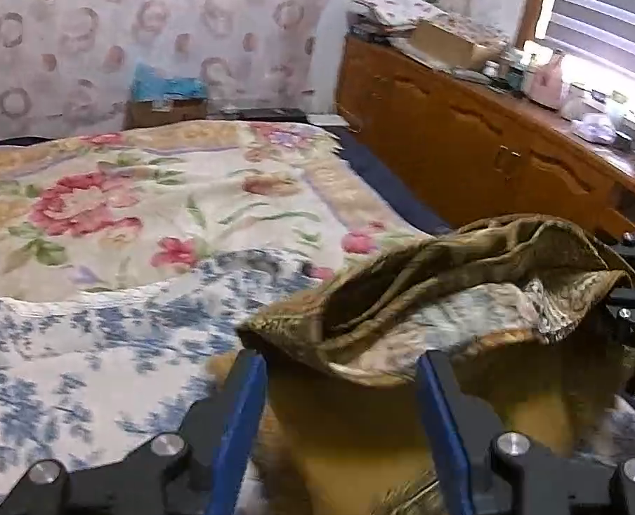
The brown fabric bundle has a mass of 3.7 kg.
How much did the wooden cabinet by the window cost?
The photo doesn't show a price, so I can't tell what the cabinet cost.

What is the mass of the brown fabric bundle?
The brown fabric bundle has a mass of 3.7 kg.

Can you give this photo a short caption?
A gripper reaches toward a bundle of brown fabric on a bed with floral bedding.

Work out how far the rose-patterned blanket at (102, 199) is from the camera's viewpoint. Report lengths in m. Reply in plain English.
The rose-patterned blanket at (102, 199) has a depth from the camera of 0.896 metres.

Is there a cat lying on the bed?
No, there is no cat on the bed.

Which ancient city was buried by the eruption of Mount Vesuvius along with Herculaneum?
Pompeii was buried along with Herculaneum in AD 79.

